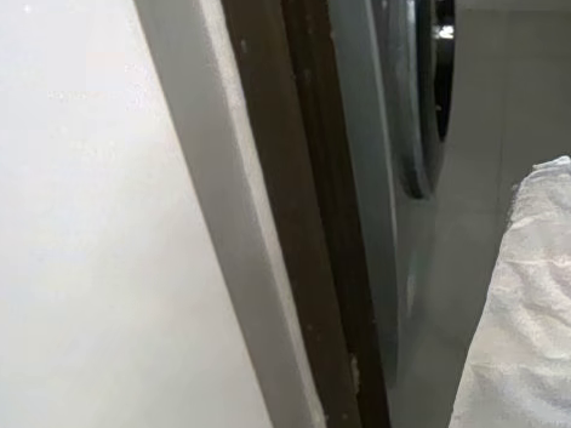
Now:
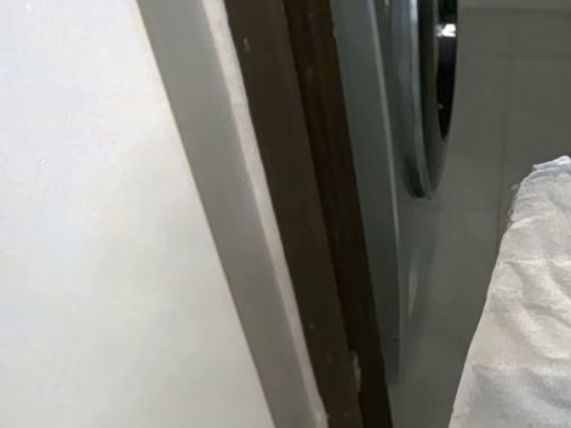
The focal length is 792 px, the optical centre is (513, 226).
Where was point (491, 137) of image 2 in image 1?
[489, 139]
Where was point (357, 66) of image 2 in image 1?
[354, 68]
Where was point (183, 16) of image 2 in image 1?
[181, 19]
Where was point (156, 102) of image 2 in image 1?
[154, 104]
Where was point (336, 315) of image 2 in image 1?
[334, 317]
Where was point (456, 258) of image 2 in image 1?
[454, 260]
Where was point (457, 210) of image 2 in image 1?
[455, 211]
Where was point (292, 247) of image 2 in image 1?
[290, 249]
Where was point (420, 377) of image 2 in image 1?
[418, 379]
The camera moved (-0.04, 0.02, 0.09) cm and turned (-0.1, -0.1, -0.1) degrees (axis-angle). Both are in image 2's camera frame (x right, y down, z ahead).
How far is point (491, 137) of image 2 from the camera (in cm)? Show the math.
Match in image 1: (489, 139)
Lens distortion: small
With the camera's turn undone = (489, 139) rotated by (0.1, 0.1, 0.1) degrees = (491, 138)
Disparity in y = 138 - 137 = 1 px, too small to triangulate
Depth by eye ≈ 175.5 cm
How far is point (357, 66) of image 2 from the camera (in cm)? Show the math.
Match in image 1: (354, 68)
Lens distortion: small
With the camera's turn undone = (354, 68) rotated by (0.1, 0.1, 0.1) degrees = (356, 66)
Disparity in x = 356 - 357 = -1 px, too small to triangulate
Depth by eye ≈ 83.1 cm
